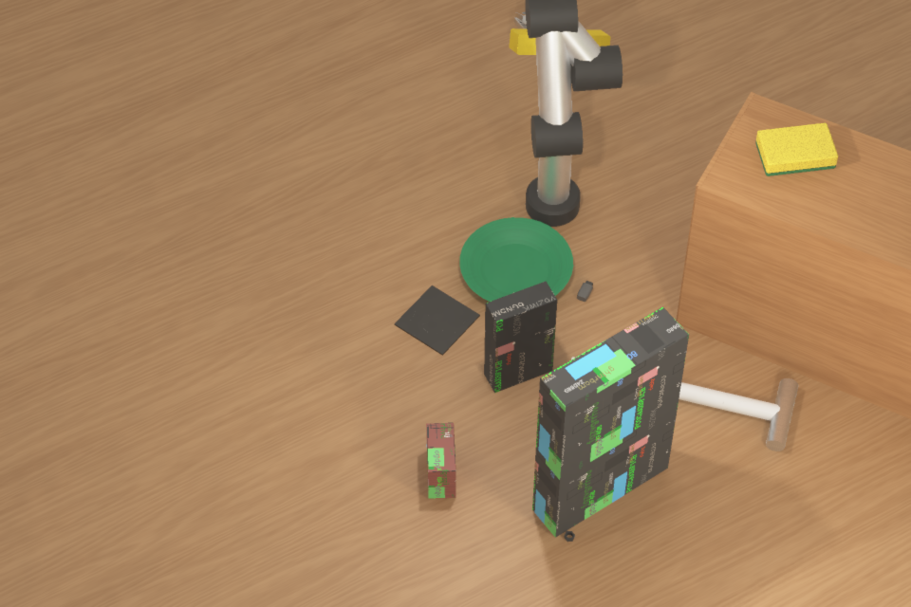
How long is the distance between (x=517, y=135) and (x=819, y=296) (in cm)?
64.2

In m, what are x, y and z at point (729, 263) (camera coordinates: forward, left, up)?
(2.782, -0.383, 0.056)

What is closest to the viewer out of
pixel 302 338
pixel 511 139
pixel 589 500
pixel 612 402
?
pixel 612 402

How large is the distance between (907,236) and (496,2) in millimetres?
974

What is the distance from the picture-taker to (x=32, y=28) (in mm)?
3311

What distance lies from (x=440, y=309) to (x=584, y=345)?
22.0 cm

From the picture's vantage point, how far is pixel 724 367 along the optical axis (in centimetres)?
290.0

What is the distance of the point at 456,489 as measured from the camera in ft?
9.111

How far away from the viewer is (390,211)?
3076 mm

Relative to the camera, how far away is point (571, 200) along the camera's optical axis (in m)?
3.043

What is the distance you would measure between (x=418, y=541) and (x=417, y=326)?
0.361m

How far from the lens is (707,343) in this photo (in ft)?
9.598

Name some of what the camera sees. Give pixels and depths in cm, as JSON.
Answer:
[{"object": "plug", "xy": [585, 291], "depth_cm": 296.9}, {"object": "tile", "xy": [436, 320], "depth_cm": 294.8}]

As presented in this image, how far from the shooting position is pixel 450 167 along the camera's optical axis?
3.129 metres

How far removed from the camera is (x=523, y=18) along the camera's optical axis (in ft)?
10.423

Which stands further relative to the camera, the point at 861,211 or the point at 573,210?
the point at 573,210

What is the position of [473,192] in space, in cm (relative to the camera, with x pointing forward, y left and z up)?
(309.9, -2.7, 17.4)

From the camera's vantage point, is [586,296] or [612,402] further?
[586,296]
